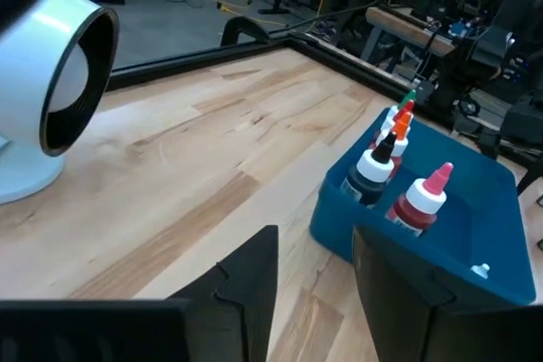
1. Can you tell me the distance from the gripper's fingers to the white cap located at (374, 170) (metres)? No need to be exact. Tell me briefly.
It's 0.17 metres.
